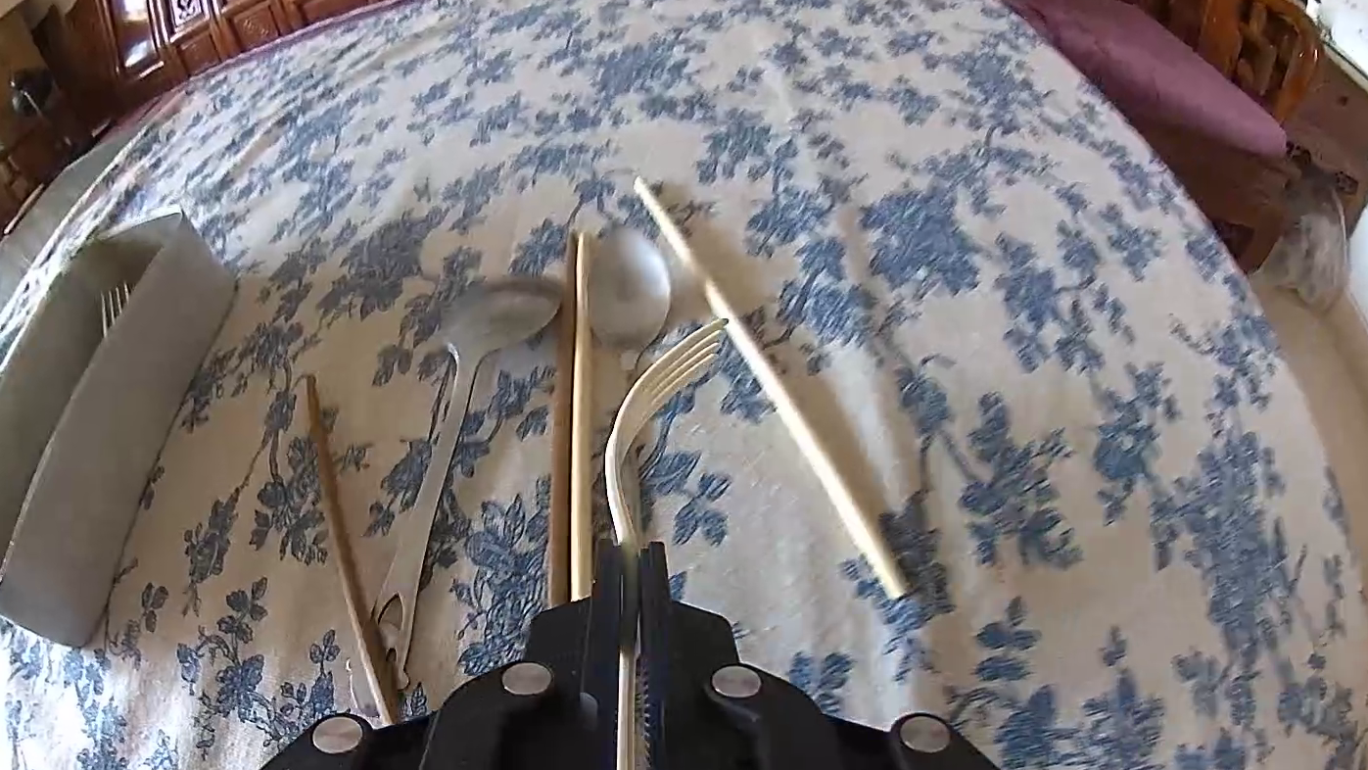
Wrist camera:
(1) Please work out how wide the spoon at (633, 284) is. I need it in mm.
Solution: I'd say 30 mm.
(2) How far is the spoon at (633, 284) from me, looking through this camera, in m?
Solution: That's 0.216 m.
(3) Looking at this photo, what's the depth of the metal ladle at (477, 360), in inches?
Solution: Somewhere near 8.2 in.
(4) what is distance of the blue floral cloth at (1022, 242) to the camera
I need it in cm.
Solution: 20.6 cm or so.
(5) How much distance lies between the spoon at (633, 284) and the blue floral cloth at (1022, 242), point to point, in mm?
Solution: Close to 165 mm.
